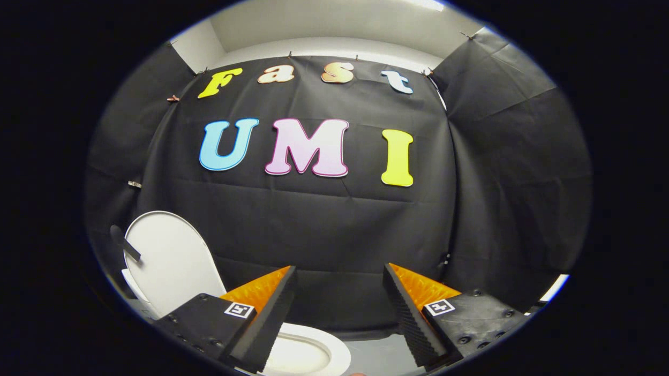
Q: Quick one: depth of the point at (359,89)? Use centimetres. Just the number.
A: 84.2
Q: From this vantage point, how far off is the point at (401,120)? Use centimetres. Just the number.
A: 81.8
Q: The point at (298,218) is how far from the point at (401,120)? Use centimetres. Just the number.
A: 75.8
Q: If I'm looking through this camera, how far away is the point at (303,226)? Use centimetres. Just the number.
A: 67.2
